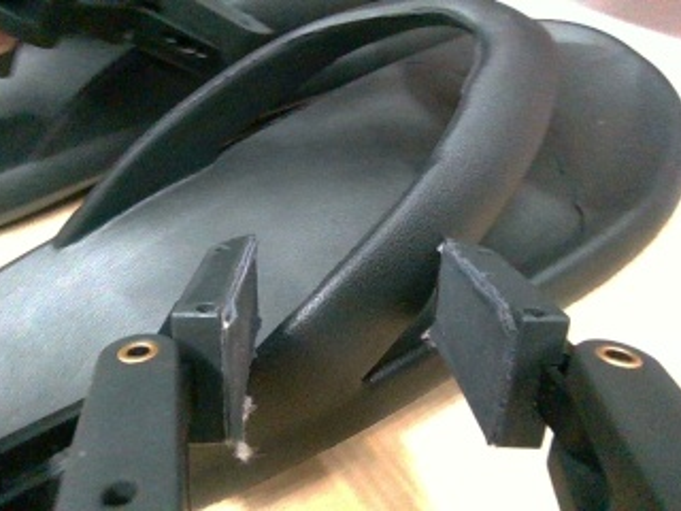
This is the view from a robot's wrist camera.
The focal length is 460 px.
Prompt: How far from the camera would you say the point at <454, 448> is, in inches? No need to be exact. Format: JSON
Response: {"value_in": 5}

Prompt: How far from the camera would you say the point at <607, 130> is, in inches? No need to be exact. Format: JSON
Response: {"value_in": 7}

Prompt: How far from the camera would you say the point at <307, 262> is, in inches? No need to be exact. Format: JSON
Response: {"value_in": 6}

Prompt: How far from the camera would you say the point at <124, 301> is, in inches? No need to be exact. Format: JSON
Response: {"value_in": 6}

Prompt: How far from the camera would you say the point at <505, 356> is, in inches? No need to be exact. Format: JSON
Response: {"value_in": 3}

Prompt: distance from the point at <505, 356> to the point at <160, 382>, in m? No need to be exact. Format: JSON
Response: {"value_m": 0.05}

